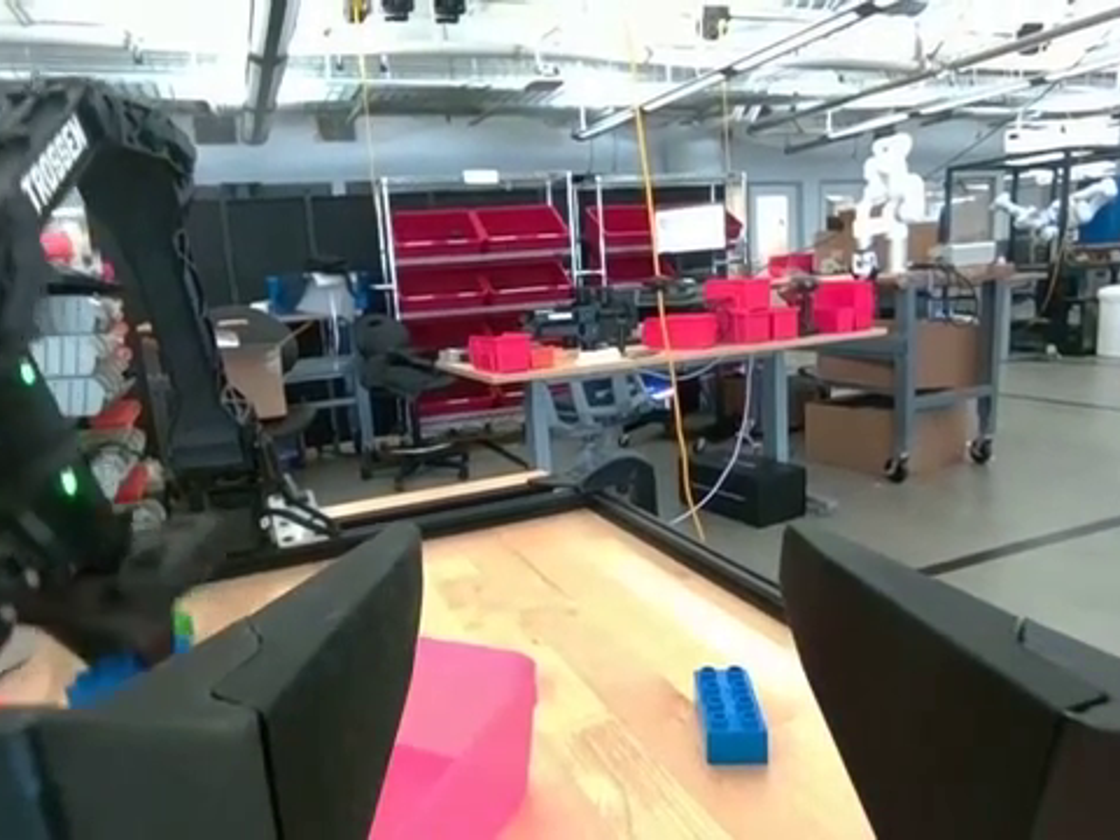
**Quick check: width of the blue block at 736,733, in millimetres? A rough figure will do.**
About 33 mm

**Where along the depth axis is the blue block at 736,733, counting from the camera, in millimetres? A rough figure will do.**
About 392 mm

